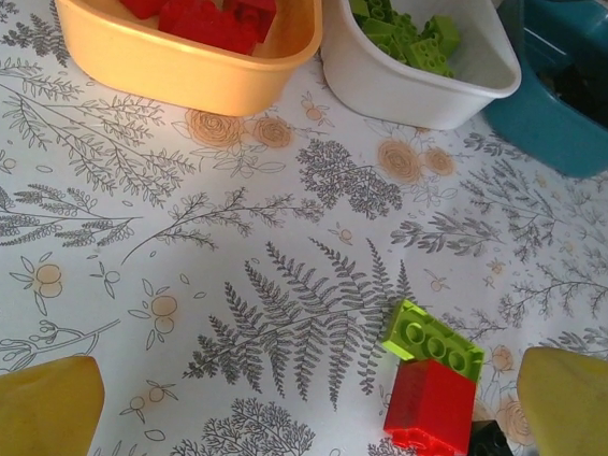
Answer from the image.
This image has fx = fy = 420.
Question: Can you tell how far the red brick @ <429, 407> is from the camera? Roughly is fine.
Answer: 8 inches

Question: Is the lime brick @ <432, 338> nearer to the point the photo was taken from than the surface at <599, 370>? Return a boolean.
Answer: False

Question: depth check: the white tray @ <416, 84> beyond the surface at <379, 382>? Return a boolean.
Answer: True

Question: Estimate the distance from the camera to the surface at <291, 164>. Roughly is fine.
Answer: 12 inches

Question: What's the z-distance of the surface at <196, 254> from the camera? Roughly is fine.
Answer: 9 inches

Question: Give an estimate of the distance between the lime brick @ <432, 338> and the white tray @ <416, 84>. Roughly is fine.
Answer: 7 inches

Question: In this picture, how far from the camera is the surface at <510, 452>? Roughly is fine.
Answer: 9 inches

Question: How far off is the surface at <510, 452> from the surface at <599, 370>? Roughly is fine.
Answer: 8 inches

